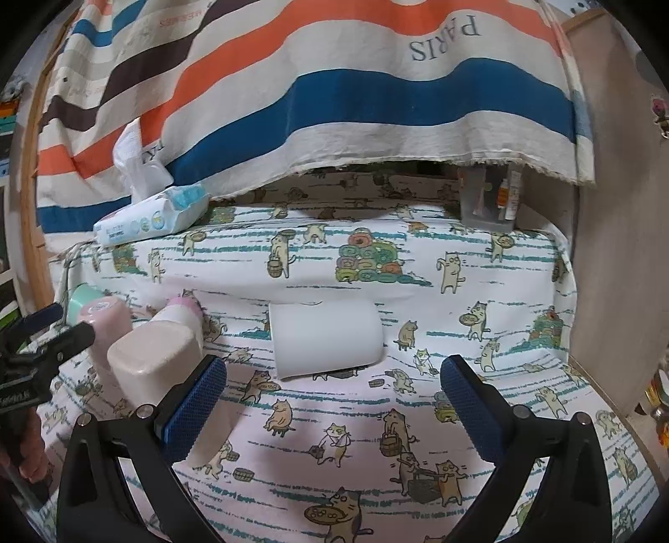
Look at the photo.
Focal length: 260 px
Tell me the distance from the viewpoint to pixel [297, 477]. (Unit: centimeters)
The camera is 14.9 cm from pixel [297, 477].
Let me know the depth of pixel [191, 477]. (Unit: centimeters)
It's about 13.3 cm away.
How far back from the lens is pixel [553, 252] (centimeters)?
The camera is 25.8 cm from pixel [553, 252].
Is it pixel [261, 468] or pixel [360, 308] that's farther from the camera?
It's pixel [360, 308].
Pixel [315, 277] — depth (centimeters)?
28.8 cm or so.
